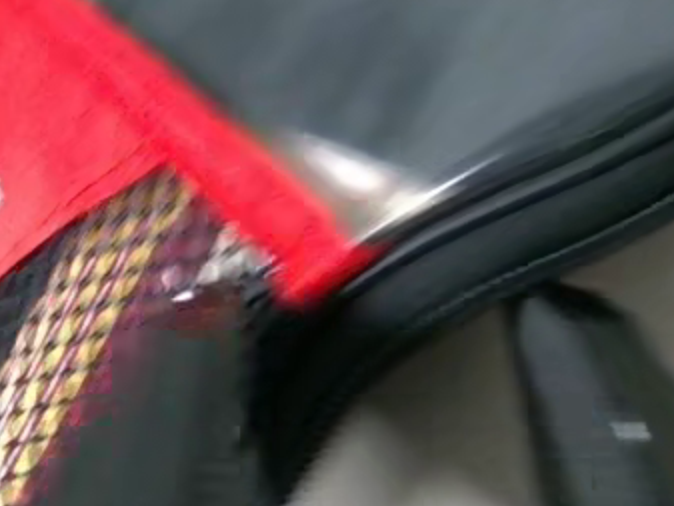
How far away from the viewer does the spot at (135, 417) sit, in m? 0.069 m
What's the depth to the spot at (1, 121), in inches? 5.2 in
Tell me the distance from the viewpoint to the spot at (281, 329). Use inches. 3.7 in
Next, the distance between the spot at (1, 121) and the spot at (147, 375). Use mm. 80 mm
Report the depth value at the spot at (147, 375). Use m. 0.073 m
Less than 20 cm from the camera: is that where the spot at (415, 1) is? Yes
